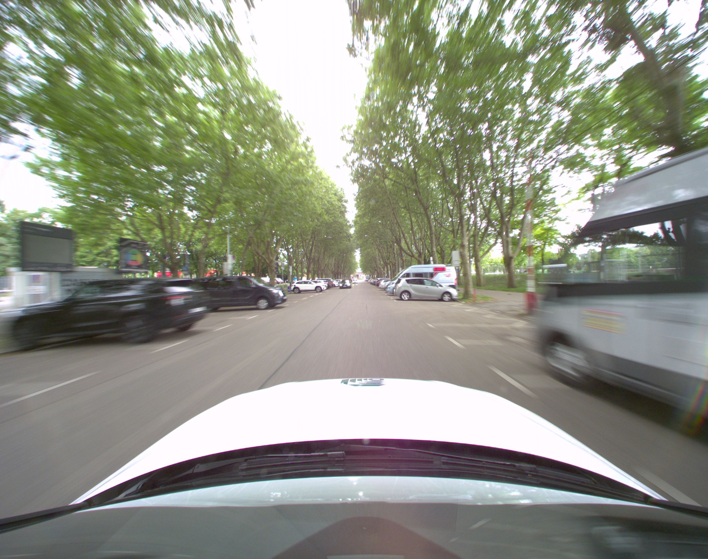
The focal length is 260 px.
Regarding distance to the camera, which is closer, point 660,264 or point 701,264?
point 701,264

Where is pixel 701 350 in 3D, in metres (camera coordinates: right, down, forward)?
(3.11, 0.65, 2.40)

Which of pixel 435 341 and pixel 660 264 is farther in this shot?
pixel 435 341

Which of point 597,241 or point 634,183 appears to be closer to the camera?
point 634,183

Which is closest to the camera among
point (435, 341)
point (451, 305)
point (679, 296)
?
point (679, 296)

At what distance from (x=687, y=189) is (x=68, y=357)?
34.8 feet

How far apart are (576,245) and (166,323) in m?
9.10

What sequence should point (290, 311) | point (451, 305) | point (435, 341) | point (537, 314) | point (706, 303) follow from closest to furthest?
point (706, 303), point (537, 314), point (435, 341), point (290, 311), point (451, 305)

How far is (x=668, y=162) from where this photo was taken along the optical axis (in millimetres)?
2657

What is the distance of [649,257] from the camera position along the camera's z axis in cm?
280

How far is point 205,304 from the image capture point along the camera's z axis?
27.3 ft

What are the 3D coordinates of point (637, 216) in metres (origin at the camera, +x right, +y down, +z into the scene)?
(3.05, -0.67, 2.90)

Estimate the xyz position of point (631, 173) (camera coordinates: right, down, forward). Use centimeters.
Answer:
(303, -115, 295)

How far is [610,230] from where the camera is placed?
3225 mm

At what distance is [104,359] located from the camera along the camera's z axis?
5.69 meters

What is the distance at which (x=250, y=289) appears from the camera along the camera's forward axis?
14.4 meters

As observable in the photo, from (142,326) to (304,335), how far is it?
4.32 m

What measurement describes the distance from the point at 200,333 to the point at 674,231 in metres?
10.1

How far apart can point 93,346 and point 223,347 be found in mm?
3859

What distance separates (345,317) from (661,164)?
923cm

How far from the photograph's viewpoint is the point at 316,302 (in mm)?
17509

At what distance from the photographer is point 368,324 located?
880 cm

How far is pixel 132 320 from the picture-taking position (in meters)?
7.02
